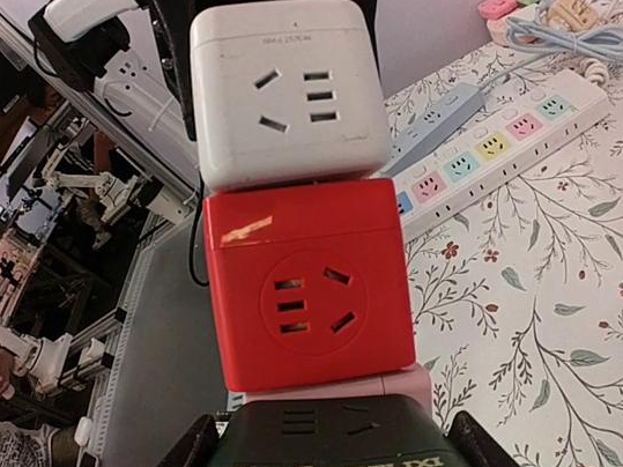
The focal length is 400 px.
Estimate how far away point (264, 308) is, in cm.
10.9
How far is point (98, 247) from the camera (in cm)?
343.7
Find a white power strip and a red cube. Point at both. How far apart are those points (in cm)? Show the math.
White power strip: at (513, 139), depth ≈ 37.6 cm
Red cube: at (309, 274), depth ≈ 11.1 cm
Offset in the image plane ≈ 22.5 cm
Depth offset = 37.6 − 11.1 = 26.5 cm
Straight-line distance = √(offset in the image plane² + depth offset²) = √(22.5² + 26.5²) = 34.8 cm
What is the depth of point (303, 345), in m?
0.111
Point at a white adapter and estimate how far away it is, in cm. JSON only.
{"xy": [288, 90], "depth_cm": 10.4}
